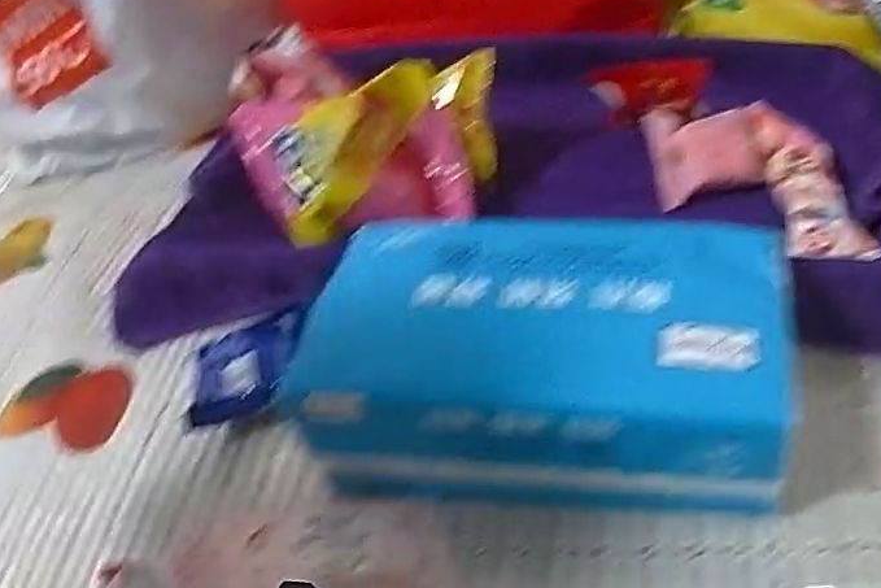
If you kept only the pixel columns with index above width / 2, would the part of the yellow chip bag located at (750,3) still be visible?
yes
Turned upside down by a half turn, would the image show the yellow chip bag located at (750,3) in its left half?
yes
